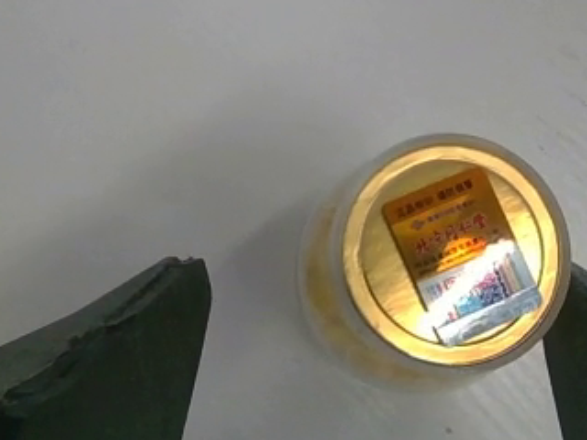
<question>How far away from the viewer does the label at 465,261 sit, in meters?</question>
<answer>about 0.111 meters</answer>
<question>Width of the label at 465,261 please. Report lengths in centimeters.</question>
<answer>about 1.7 centimeters</answer>
